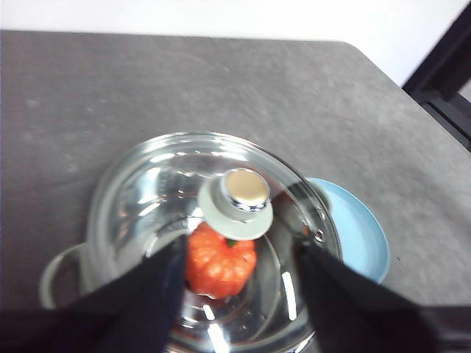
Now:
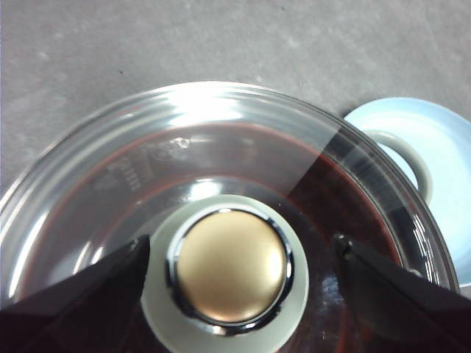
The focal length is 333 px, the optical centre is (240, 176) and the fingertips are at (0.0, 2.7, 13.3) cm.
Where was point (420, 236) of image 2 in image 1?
[322, 218]
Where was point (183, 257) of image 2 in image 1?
[228, 182]
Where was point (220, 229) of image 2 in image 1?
[242, 176]
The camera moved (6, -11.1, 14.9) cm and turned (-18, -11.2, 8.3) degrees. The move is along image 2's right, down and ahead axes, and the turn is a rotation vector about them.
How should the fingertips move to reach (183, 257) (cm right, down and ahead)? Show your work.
In image 1: (228, 182)
Lens distortion: small
With the camera's turn undone = (228, 182) rotated by (18, 11.2, -8.3) degrees = (288, 71)
Parallax in y = 71 − 257 = -186 px
Pixels from centre = 71 − 176 = -105 px
Depth = (focal length × move down − pixels from centre × move ahead) / parallax = (333 × (-11.1) − (-105) × 14.9) / (-186) = (-3696.3 − (-1564.5)) / (-186) = -2131.8 / (-186) = 11.5 cm
Right of the camera = (x − centre x) × depth / focal length = (183 − 240) × 11.5 / 333 = -2.0 cm
Down from the camera = (y − centre y) × depth / focal length = (257 − 176) × 11.5 / 333 = 2.8 cm
From the fingertips = (right, down, depth) − fingertips = (-2.0, 2.8, 11.5) − (0.0, 2.7, 13.3) = (-2.0, 0.1, -1.8) cm
Between the fingers? yes
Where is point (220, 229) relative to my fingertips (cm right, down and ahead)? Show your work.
In image 1: (242, 176)
Lens distortion: small
With the camera's turn undone = (242, 176) rotated by (18, 11.2, -8.3) degrees = (302, 61)
Parallax in y = 61 − 229 = -168 px
Pixels from centre = 61 − 176 = -115 px
Depth = (focal length × move down − pixels from centre × move ahead) / parallax = (333 × (-11.1) − (-115) × 14.9) / (-168) = (-3696.3 − (-1713.5)) / (-168) = -1982.8 / (-168) = 11.8 cm
Right of the camera = (x − centre x) × depth / focal length = (220 − 240) × 11.8 / 333 = -0.7 cm
Down from the camera = (y − centre y) × depth / focal length = (229 − 176) × 11.8 / 333 = 1.9 cm
From the fingertips = (right, down, depth) − fingertips = (-0.7, 1.9, 11.8) − (0.0, 2.7, 13.3) = (-0.7, -0.8, -1.5) cm
Between the fingers? maybe
